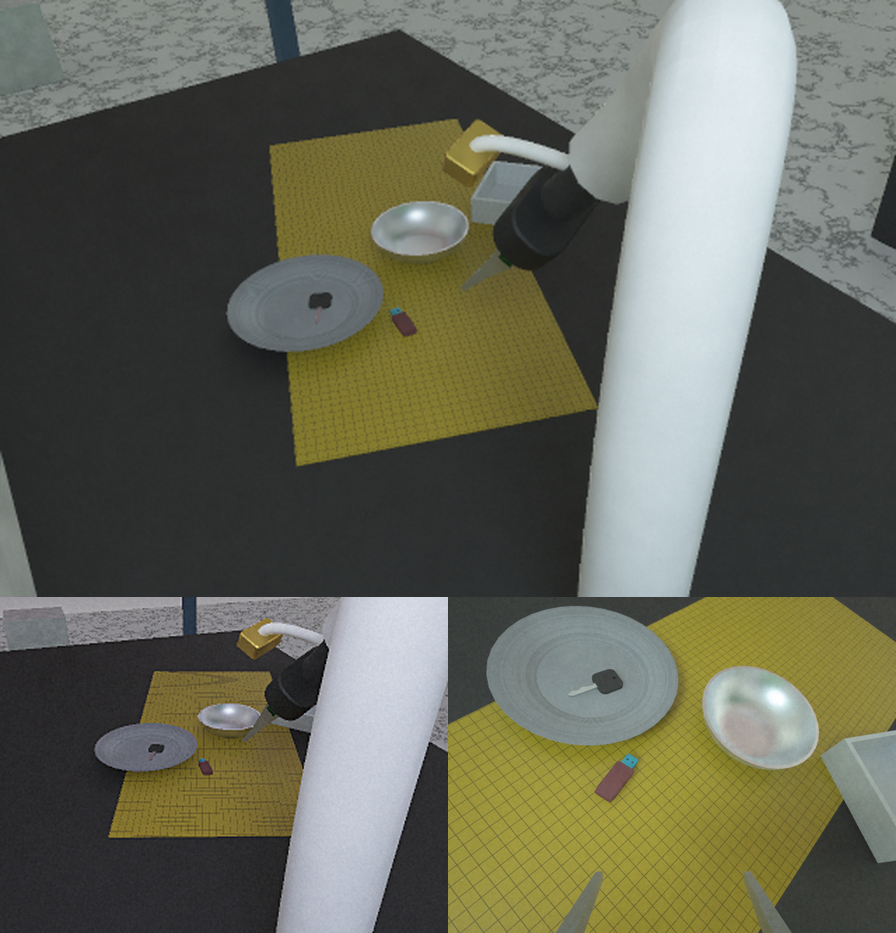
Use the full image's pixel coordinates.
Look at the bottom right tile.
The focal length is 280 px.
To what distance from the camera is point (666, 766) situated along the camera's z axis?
0.876 ft

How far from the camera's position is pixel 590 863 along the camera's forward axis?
216 millimetres

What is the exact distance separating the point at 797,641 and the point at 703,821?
31.1 centimetres

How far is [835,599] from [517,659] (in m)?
0.51

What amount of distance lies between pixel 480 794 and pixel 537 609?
23.0cm

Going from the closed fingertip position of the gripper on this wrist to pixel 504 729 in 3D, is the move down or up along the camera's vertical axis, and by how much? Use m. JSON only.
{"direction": "up", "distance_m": 0.085}

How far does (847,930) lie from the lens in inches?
9.22

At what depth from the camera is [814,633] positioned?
416mm

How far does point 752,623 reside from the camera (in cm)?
39.6

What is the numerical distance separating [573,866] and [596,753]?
0.325 ft

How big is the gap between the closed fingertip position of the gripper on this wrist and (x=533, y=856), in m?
0.13

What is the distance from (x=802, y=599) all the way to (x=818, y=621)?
5.3 centimetres

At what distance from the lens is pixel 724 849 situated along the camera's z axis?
242 millimetres

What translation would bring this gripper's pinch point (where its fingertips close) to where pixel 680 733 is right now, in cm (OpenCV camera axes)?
(0.8, -8.6, 15.4)

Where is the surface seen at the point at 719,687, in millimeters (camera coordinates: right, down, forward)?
(52, -84, 299)

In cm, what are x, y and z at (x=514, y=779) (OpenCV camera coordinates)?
(-13.2, 1.2, 23.3)

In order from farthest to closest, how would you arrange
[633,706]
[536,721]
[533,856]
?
[633,706]
[536,721]
[533,856]

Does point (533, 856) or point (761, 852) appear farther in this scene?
point (761, 852)

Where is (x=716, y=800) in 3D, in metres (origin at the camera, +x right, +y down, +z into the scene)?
(0.042, 0.033, 0.262)

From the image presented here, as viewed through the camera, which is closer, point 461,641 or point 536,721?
point 536,721

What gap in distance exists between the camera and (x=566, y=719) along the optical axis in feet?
0.85

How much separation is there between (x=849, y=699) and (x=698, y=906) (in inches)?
12.80

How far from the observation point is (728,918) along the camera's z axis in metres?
0.22

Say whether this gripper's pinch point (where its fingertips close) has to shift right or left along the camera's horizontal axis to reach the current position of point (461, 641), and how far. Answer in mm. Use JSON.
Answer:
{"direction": "left", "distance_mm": 216}

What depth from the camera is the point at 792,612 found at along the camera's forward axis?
429 millimetres

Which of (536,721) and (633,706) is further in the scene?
(633,706)

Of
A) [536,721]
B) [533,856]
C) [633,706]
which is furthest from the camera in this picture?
[633,706]
